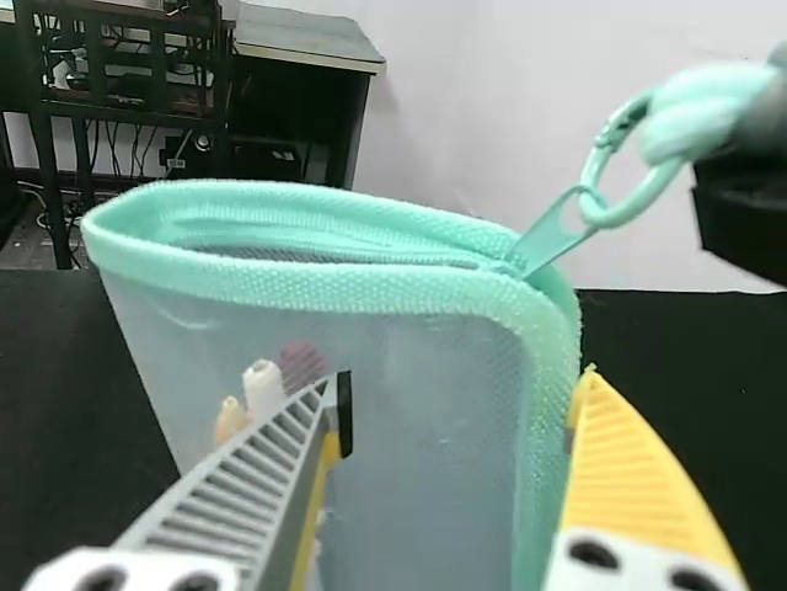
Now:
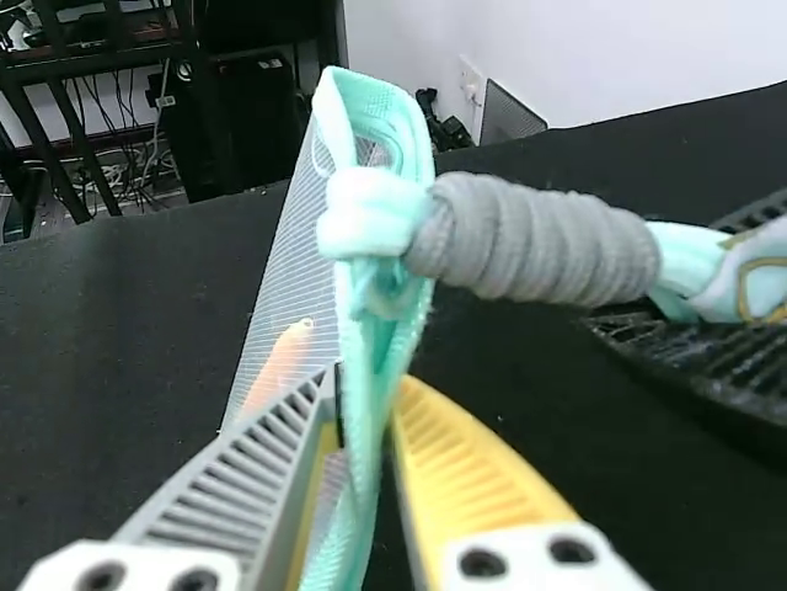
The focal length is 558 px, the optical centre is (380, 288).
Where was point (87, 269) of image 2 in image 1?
[83, 310]
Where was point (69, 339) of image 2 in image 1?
[49, 374]
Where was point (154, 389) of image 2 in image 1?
[121, 444]
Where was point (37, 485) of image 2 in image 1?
out of view
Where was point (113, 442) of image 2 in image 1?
[71, 488]
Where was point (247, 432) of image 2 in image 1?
on the gripper
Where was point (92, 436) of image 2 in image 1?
[51, 478]
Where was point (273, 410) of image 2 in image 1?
on the gripper
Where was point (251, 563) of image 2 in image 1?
on the gripper
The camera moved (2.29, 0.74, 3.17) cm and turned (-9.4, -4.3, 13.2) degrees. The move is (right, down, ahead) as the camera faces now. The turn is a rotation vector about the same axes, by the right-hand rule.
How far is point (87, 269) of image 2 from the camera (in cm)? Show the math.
Same point in image 1: (83, 310)
Lens distortion: small
Without the rotation = (83, 310) rotated by (9.4, 4.3, -13.2) degrees = (137, 280)
Parallax in x = 137 - 87 = 50 px
Pixels from centre = 137 - 380 = -243 px
Depth = (focal length · move right - pixels from centre · move ahead) / parallax = (558 · 2.29 - (-243) · 3.17) / 50 = (1277.82 - (-770.31)) / 50 = 2048.13 / 50 = 41.0 cm
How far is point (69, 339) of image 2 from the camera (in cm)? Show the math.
Same point in image 1: (49, 374)
Lens distortion: small
Without the rotation = (49, 374) rotated by (9.4, 4.3, -13.2) degrees = (125, 345)
Parallax in x = 125 - 69 = 56 px
Pixels from centre = 125 - 380 = -255 px
Depth = (focal length · move right - pixels from centre · move ahead) / parallax = (558 · 2.29 - (-255) · 3.17) / 56 = (1277.82 - (-808.35)) / 56 = 2086.17 / 56 = 37.3 cm
